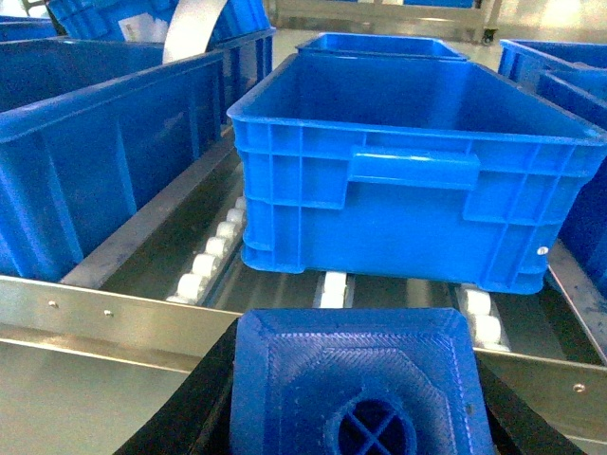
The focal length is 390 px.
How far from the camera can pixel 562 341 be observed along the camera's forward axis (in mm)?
352

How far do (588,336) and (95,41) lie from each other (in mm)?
879

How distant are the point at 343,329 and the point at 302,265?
1.081 ft

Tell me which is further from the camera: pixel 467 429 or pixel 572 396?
pixel 572 396

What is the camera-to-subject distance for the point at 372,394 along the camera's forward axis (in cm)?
6.2

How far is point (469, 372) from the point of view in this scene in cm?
6.6

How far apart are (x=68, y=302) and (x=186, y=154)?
32.2 cm

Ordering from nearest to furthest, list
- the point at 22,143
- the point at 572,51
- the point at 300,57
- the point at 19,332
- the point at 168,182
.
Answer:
the point at 22,143
the point at 19,332
the point at 168,182
the point at 300,57
the point at 572,51

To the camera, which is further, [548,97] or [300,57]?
[300,57]

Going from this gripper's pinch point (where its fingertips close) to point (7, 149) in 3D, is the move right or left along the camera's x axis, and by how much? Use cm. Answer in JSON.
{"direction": "left", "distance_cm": 24.6}

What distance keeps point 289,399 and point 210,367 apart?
1.7 cm

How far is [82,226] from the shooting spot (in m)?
0.391

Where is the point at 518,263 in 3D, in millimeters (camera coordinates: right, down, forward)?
(197, 24, 364)

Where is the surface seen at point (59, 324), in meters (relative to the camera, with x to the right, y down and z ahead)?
(-0.245, 0.084, 0.370)

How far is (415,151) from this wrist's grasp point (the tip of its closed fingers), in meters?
0.242

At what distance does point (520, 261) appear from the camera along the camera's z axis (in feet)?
1.184

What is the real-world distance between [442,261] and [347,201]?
116 millimetres

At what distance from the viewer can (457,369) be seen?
6.6 cm

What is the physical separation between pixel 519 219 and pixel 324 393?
335 millimetres

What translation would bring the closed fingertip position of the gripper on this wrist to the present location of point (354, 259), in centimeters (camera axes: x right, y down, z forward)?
(3.4, -0.1, 28.7)

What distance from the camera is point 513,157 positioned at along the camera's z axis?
1.012 ft

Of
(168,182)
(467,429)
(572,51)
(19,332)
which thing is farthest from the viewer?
(572,51)

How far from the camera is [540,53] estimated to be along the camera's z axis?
763 millimetres

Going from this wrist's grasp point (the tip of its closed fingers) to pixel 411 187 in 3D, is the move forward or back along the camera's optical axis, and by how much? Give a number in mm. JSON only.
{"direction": "forward", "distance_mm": 231}

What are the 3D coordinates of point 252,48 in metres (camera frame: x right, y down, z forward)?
(-0.140, -0.452, 0.905)

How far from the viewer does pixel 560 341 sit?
357 mm

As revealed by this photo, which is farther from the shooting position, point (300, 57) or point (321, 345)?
point (300, 57)
